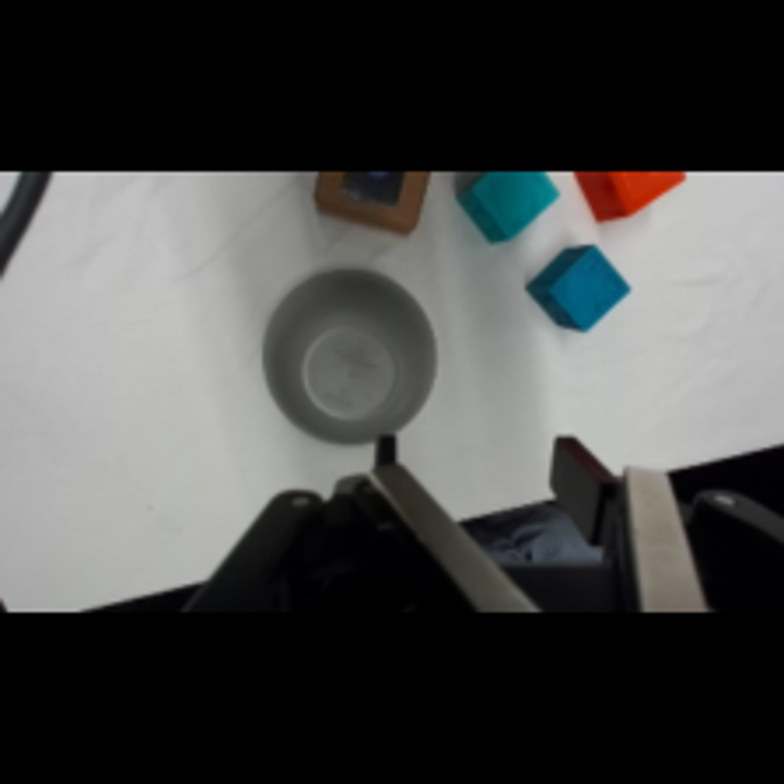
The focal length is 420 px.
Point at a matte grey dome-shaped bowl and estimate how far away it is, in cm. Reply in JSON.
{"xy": [348, 355], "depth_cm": 39.5}
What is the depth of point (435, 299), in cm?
42.6
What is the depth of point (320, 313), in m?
0.399
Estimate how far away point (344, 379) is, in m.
0.398
